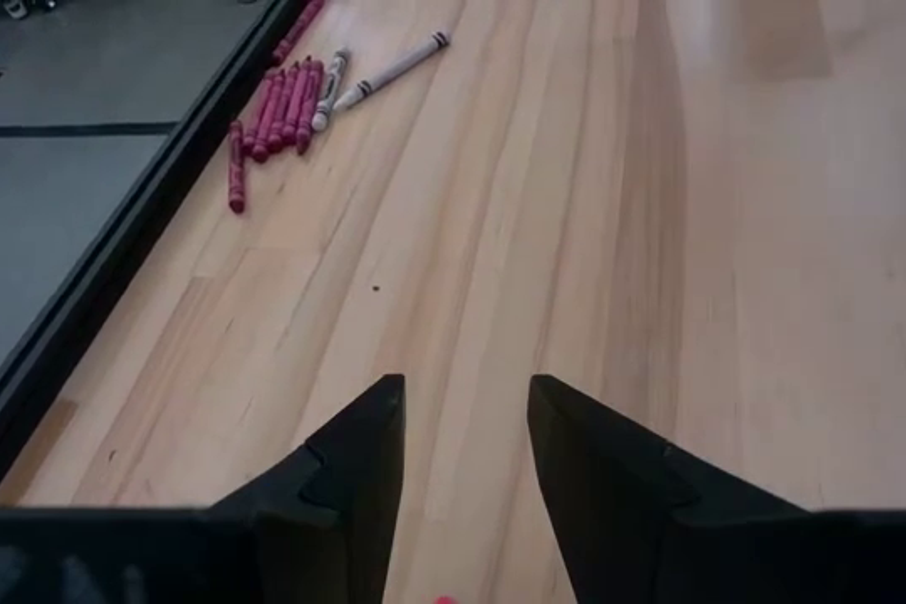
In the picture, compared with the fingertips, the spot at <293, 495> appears lower.
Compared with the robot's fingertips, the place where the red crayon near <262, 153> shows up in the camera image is higher.
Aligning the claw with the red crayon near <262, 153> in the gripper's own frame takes 4.3 in left and 1.2 in up.
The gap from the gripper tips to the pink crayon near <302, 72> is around 12.6 in.
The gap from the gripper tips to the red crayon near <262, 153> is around 10.4 in.
